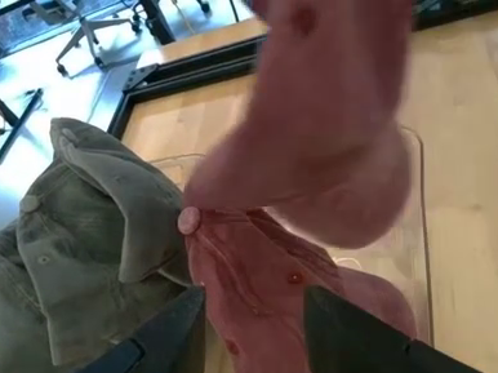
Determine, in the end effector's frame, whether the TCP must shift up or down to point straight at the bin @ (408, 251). down
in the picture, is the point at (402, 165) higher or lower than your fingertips Higher
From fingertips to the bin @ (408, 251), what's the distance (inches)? 13.0
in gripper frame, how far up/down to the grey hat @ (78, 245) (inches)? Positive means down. 2.3
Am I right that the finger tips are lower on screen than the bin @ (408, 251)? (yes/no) Yes
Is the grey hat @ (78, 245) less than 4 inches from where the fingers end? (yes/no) No
